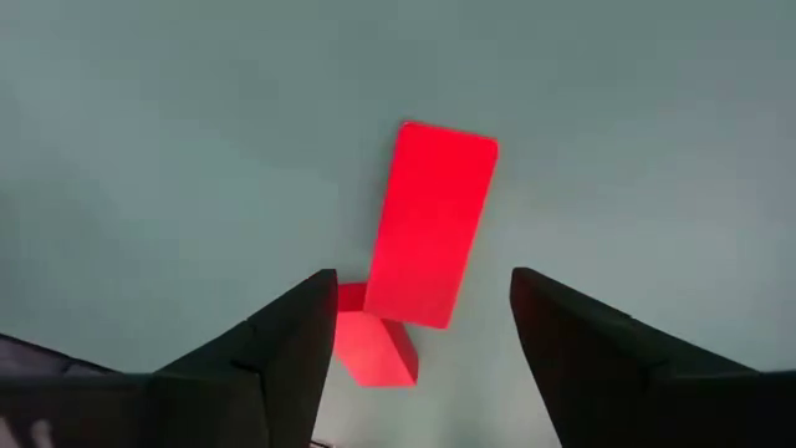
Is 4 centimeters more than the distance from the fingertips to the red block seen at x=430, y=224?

yes

